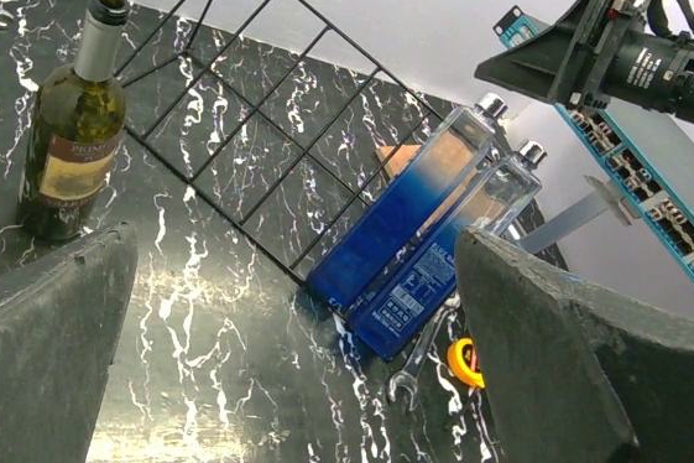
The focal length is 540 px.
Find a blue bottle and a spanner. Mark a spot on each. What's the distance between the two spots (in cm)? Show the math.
Blue bottle: at (459, 150), depth ≈ 62.4 cm
Spanner: at (405, 379), depth ≈ 66.0 cm
Difference across the image ≈ 28.7 cm
Depth difference = 66.0 - 62.4 = 3.6 cm
Distance = sqrt(difference across the image^2 + depth difference^2) = sqrt(28.7^2 + 3.6^2) = 28.9 cm
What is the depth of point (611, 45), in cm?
42.2
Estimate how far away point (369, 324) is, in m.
0.63
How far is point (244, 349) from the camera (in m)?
0.59
